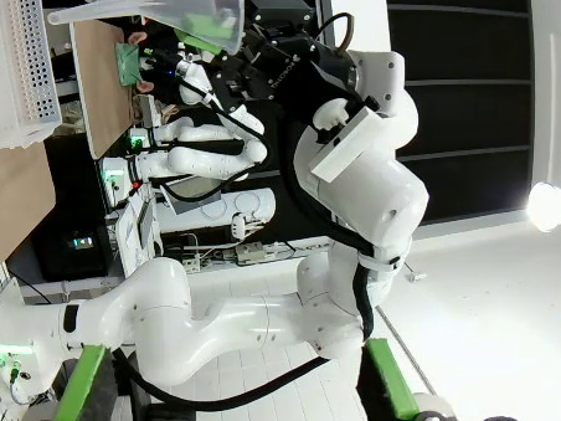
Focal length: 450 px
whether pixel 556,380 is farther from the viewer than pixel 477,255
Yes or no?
no
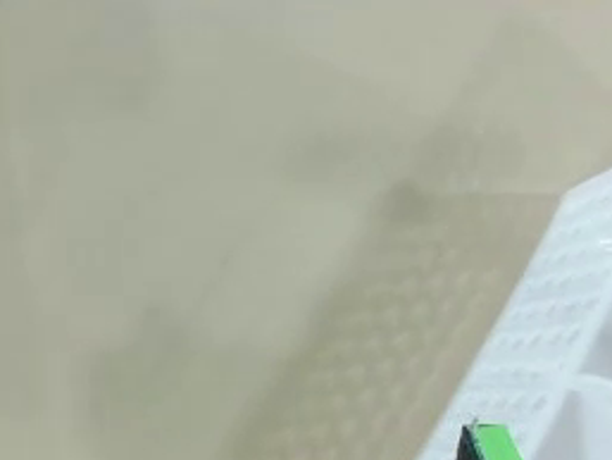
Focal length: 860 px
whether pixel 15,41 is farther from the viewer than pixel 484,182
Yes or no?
no
